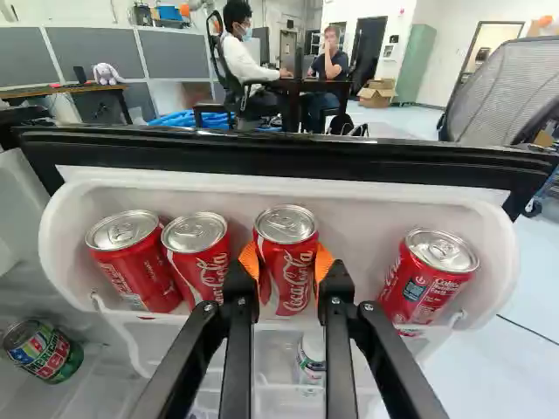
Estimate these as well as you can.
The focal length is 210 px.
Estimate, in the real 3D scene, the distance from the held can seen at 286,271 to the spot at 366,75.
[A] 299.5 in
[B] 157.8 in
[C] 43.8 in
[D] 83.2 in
A
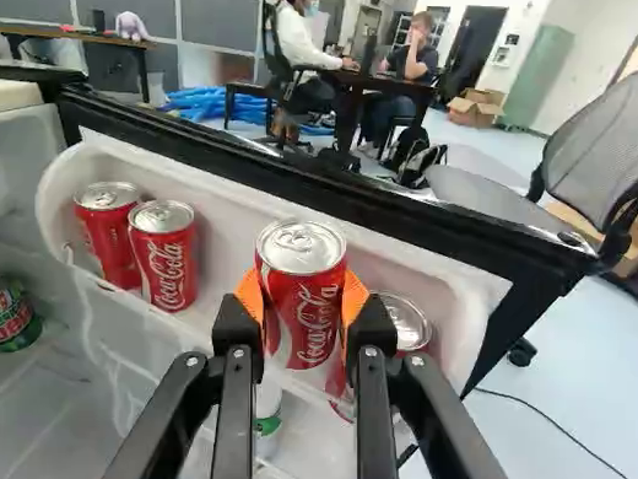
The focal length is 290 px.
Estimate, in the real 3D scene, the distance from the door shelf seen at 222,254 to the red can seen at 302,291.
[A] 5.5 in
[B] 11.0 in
A
